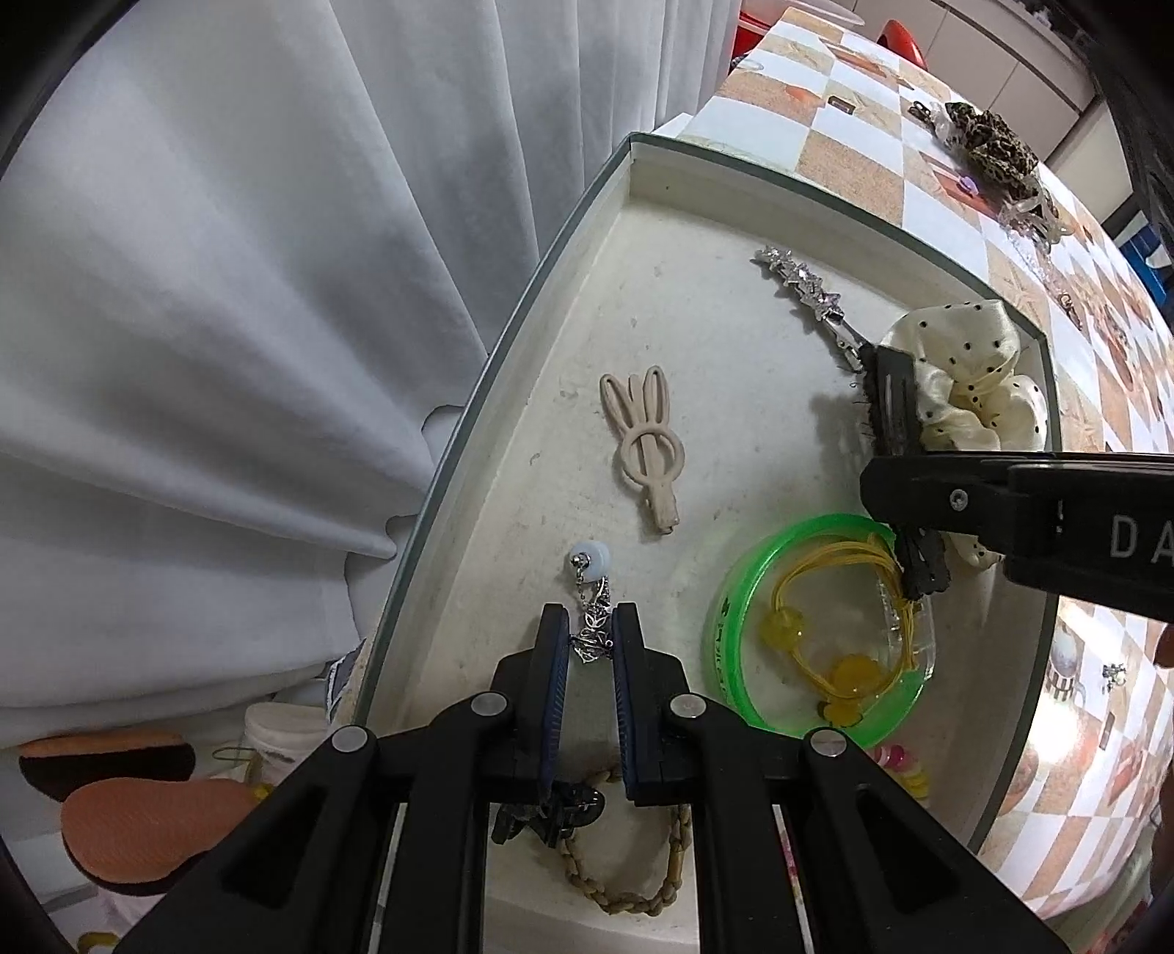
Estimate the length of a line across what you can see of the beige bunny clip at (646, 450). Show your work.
True span ≈ 2.0 cm
Opposite edges: (618, 458), (681, 442)
Apparent span = sqrt((681 - 618)^2 + (458 - 442)^2) = 65 px
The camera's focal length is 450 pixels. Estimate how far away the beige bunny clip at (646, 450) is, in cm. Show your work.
Distance from the camera = focal length * true span / apparent span = 450 * 2.0 / 65 = 13.8 cm
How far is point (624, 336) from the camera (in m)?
0.151
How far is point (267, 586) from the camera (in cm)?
46.2
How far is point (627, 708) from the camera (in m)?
0.083
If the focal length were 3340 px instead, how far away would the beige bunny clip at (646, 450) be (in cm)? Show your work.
Distance from the camera = focal length * true span / apparent span = 3340 * 2.0 / 65 = 102.8 cm
